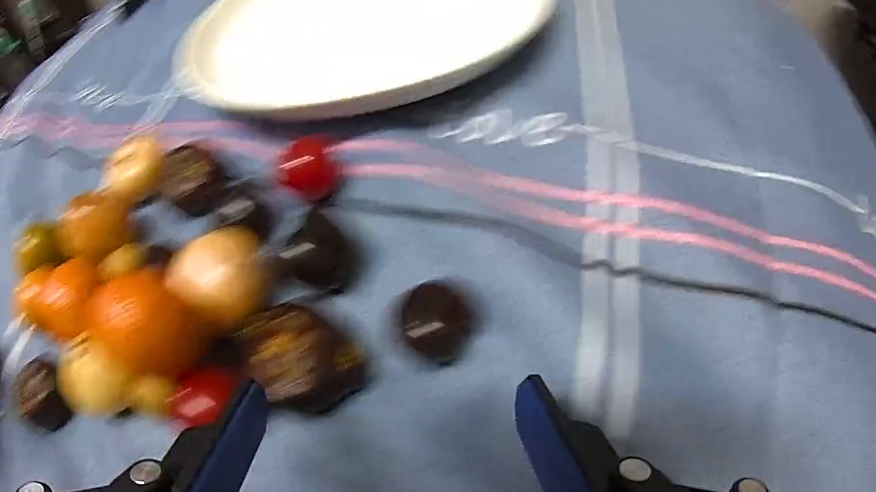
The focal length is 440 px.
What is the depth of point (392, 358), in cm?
16.1
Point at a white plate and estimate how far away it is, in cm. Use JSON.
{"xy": [352, 28], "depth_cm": 28.1}
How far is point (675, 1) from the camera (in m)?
0.235
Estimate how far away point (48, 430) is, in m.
0.162
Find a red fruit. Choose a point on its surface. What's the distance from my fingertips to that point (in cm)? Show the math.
Where the fingertips would meet: pixel (396, 391), depth: about 12.9 cm
Red fruit: pixel (309, 170), depth: about 19.3 cm
Ahead = object depth - fingertip depth = 19.3 - 12.9 = 6.4 cm
Right of the fingertips: about -3.9 cm
Down from the fingertips: about -8.2 cm
Distance = sqrt(ahead^2 + right^2 + down^2) = sqrt(6.4^2 + (-3.9)^2 + (-8.2)^2) = 11.1 cm
